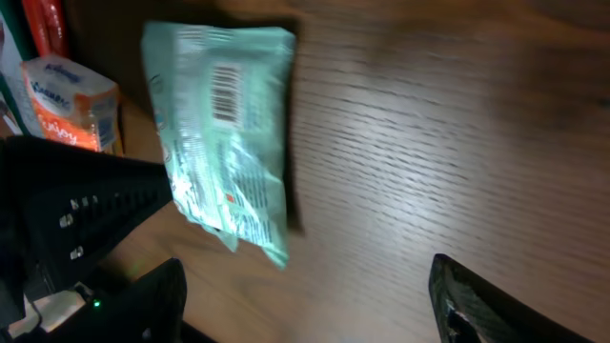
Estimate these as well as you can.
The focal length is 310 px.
How far left or right of the fingertips is the mint packet in m?
Just about 0.040 m to the left.
In the wrist image, what vertical offset does the mint packet have from the end effector's pointing axis in m?
It's 0.054 m up.
What's the remaining forward stroke to the mint packet in m?
About 0.076 m.
